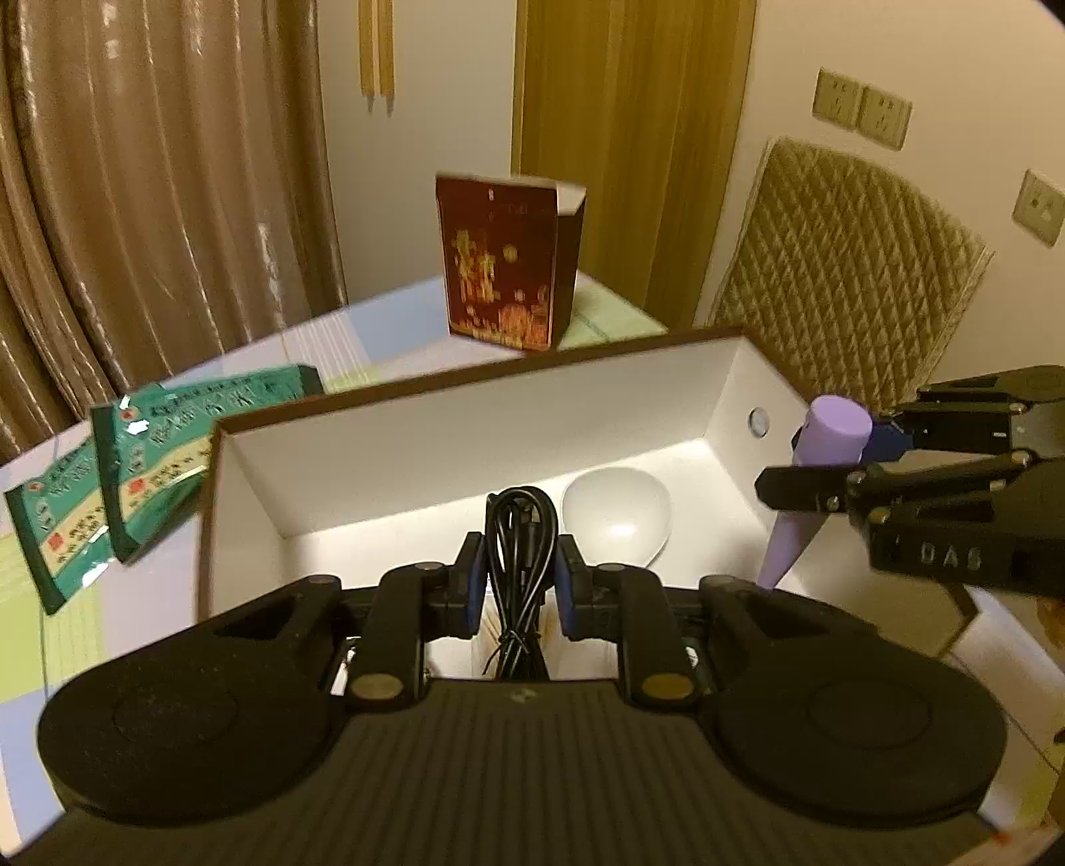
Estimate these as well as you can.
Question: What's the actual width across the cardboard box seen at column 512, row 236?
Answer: approximately 11.7 cm

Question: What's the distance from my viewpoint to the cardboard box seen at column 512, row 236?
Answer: approximately 37.8 cm

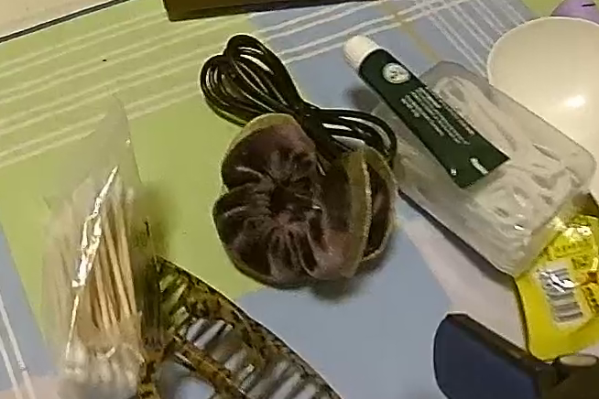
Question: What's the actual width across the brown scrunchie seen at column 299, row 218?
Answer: approximately 6.5 cm

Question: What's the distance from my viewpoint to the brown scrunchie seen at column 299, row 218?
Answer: approximately 24.8 cm

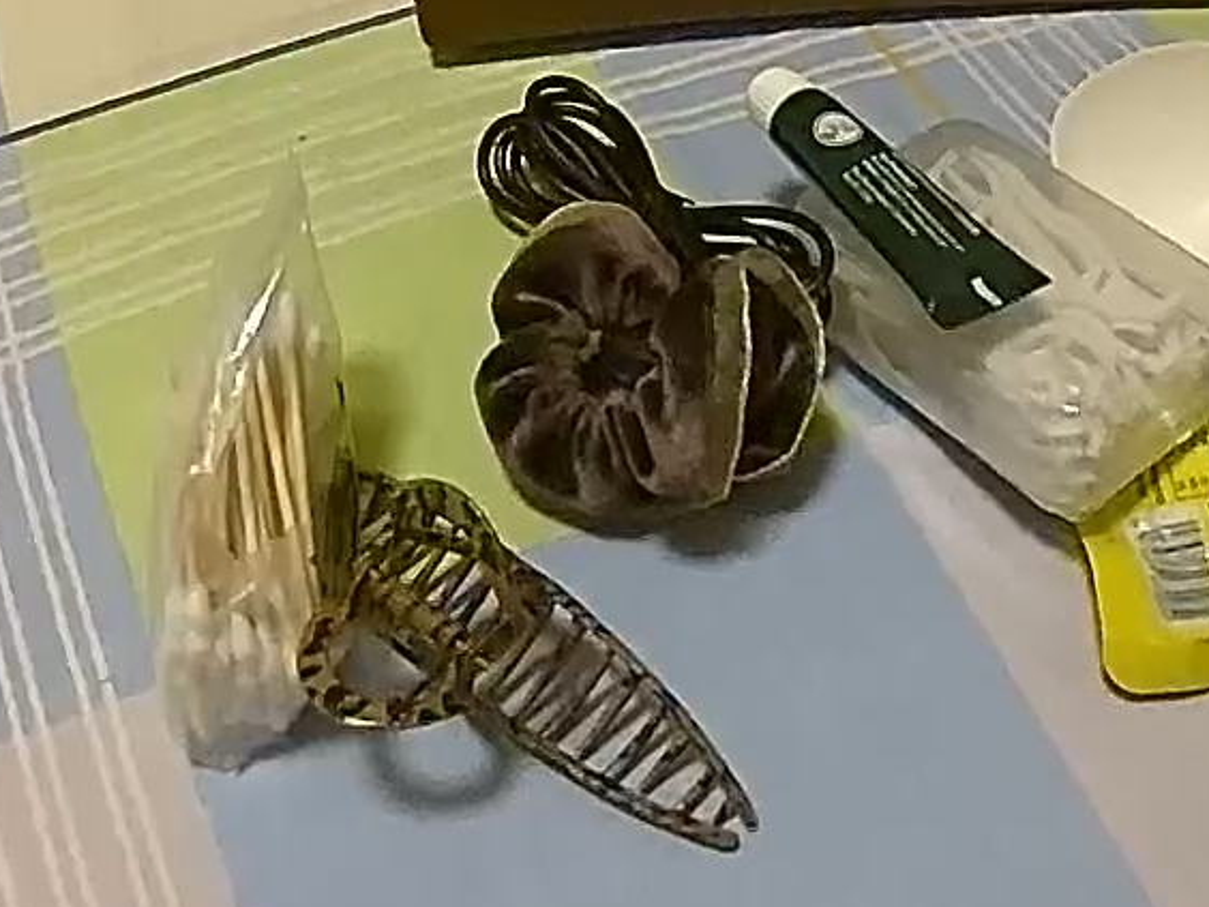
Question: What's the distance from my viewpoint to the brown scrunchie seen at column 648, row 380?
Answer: approximately 28.8 cm

